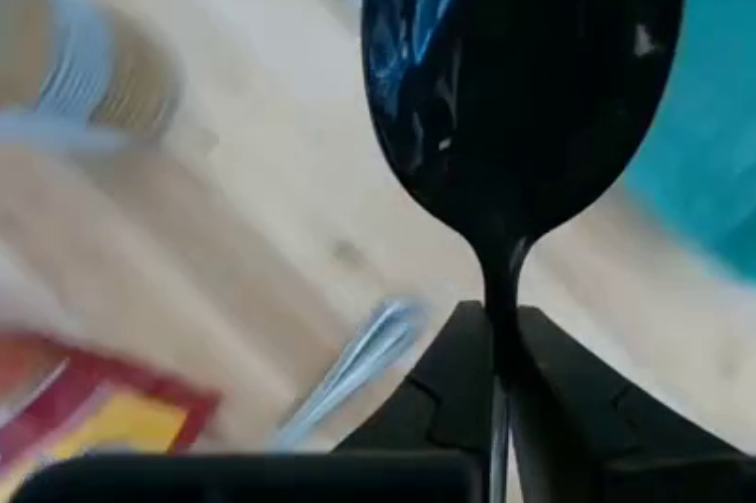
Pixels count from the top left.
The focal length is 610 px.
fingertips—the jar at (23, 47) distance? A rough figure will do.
15 cm
